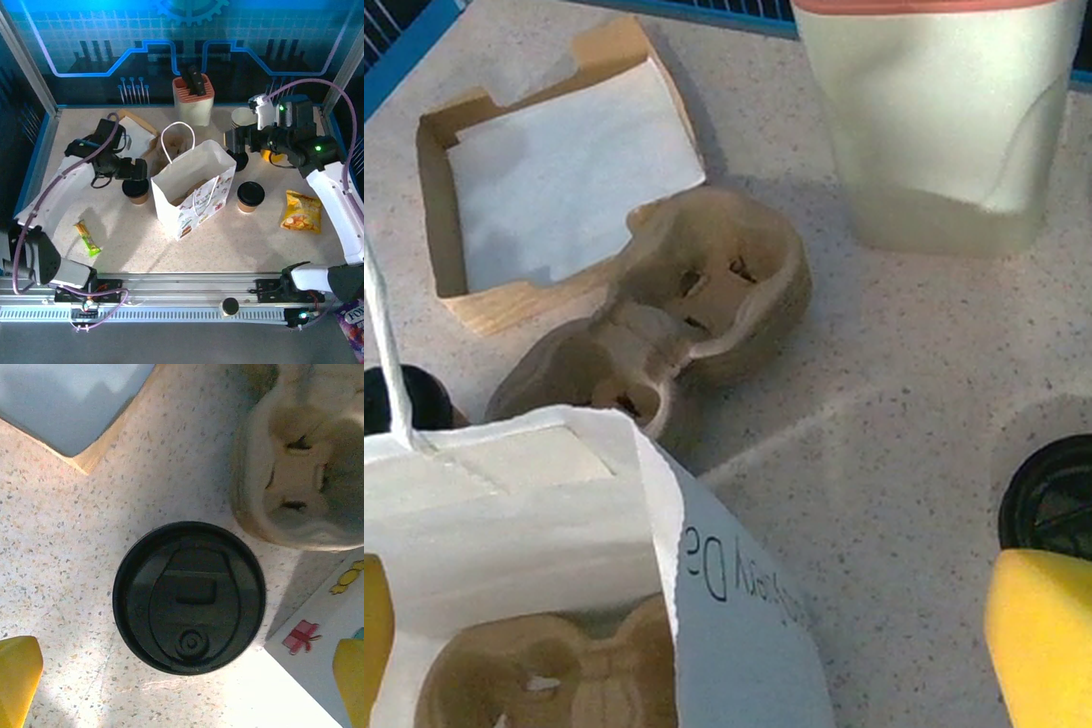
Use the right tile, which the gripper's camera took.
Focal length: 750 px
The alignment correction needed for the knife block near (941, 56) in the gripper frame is 11.7 cm to the right and 2.7 cm up.
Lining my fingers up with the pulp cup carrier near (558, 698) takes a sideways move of 6.6 cm to the left.
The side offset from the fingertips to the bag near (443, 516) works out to 8.3 cm to the left.
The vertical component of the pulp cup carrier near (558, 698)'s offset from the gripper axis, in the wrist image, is 29.7 cm down.
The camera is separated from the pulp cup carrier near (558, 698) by 40.7 cm.
